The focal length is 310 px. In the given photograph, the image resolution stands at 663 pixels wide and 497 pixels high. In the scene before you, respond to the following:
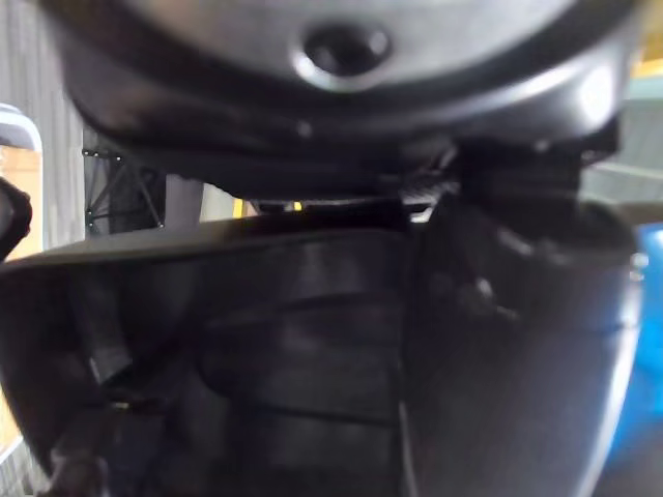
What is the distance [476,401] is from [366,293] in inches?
2.11

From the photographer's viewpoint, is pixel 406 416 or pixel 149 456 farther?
pixel 149 456

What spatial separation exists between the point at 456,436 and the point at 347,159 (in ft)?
0.18

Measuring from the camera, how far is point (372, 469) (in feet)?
0.41

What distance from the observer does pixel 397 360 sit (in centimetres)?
11.0

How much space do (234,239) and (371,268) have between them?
0.06m

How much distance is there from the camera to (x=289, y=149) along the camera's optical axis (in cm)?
4.6

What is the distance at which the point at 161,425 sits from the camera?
0.407 feet

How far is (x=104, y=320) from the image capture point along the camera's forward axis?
154 millimetres

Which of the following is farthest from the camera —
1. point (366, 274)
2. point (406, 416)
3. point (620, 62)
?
point (366, 274)

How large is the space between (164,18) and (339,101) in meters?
0.02

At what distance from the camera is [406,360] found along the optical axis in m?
0.07

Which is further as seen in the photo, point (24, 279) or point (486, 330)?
point (24, 279)

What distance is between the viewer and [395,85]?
0.127 feet

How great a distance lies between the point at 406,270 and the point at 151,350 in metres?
0.12

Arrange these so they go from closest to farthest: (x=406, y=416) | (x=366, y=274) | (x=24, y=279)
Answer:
(x=406, y=416)
(x=366, y=274)
(x=24, y=279)

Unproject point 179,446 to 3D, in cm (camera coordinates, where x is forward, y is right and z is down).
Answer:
(12.6, -6.7, 7.3)

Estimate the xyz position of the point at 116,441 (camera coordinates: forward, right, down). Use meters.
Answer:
(0.122, -0.090, 0.070)

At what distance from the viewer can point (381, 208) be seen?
0.341ft

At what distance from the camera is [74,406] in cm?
16.0

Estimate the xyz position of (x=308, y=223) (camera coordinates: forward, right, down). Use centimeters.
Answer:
(11.6, -1.4, -1.6)

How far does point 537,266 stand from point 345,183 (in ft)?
0.11

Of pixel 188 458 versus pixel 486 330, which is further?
pixel 188 458
